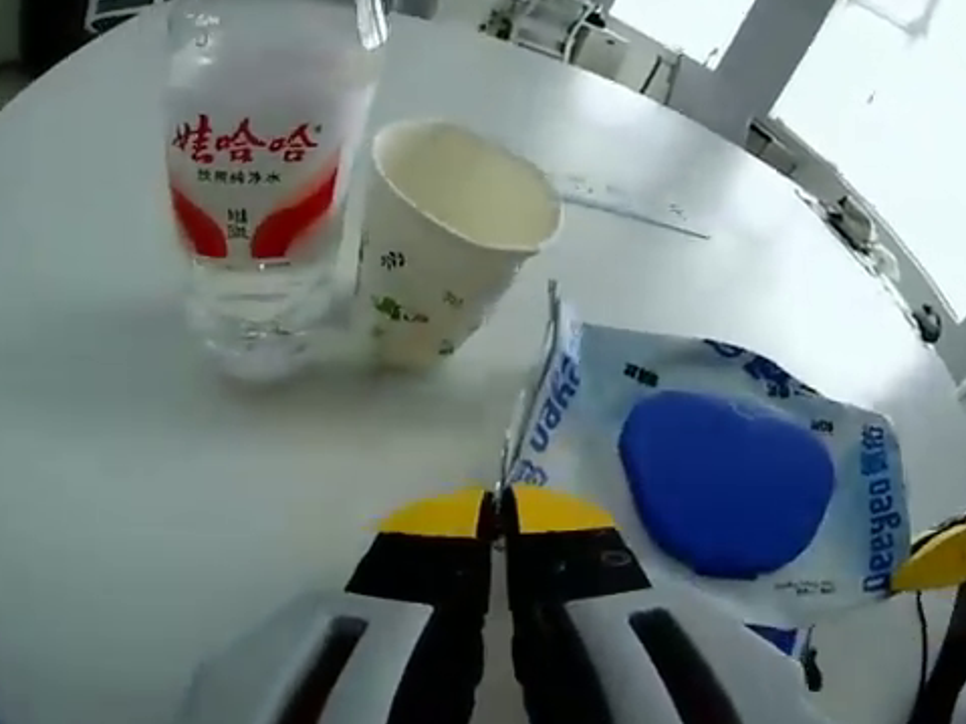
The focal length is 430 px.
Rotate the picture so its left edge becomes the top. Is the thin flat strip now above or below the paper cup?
Below

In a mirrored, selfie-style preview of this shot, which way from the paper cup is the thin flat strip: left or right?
Left

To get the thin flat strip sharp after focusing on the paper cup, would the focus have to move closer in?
No

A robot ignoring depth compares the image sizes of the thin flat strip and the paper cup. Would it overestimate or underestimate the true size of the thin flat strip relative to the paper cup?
Underestimate

